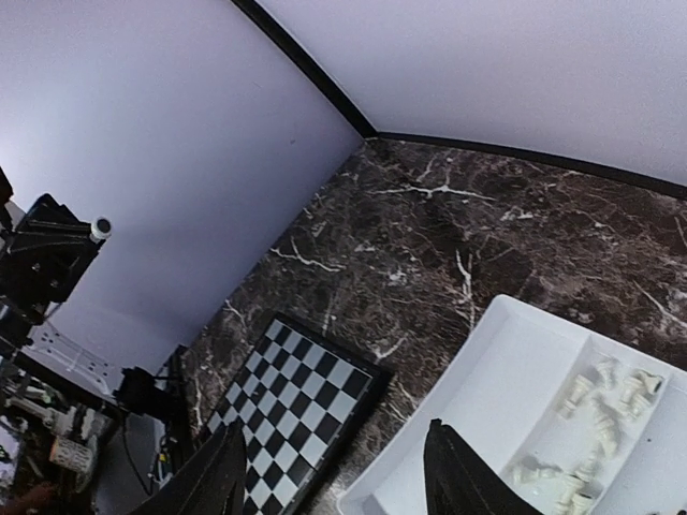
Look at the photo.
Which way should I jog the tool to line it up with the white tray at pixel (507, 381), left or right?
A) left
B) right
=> B
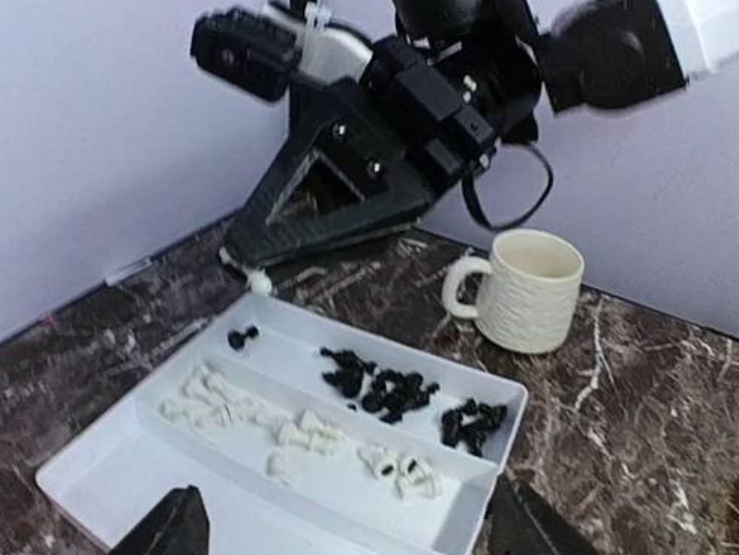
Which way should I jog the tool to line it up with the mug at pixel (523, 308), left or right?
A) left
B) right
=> B
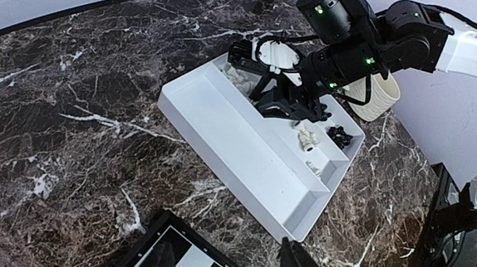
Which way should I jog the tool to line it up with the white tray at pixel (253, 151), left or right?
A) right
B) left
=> A
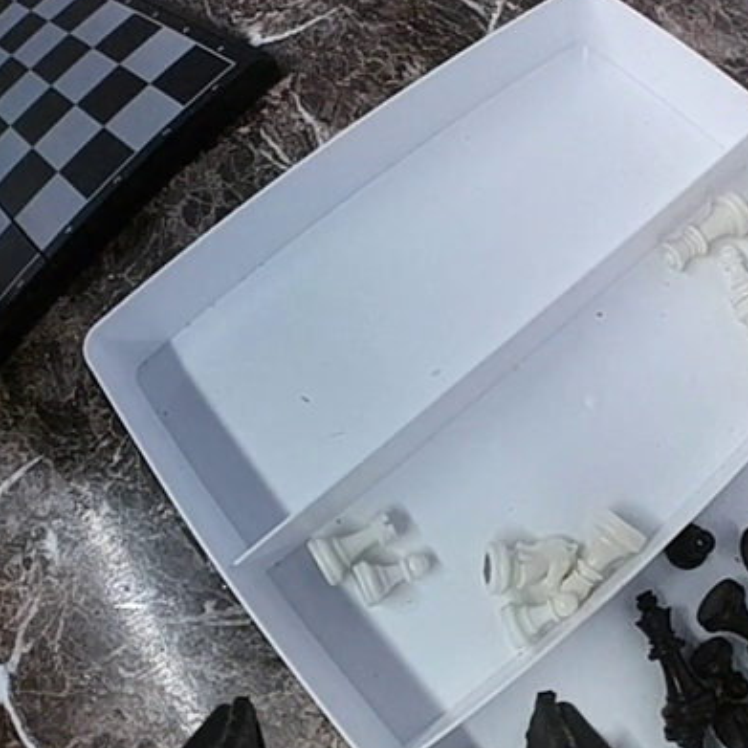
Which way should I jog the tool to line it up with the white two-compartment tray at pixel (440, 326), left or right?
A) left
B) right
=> B
